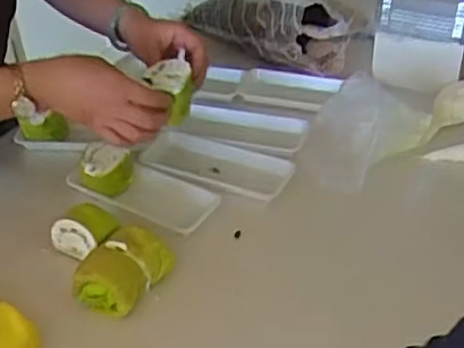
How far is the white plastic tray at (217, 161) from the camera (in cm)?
85.7
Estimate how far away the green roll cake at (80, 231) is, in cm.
75.6
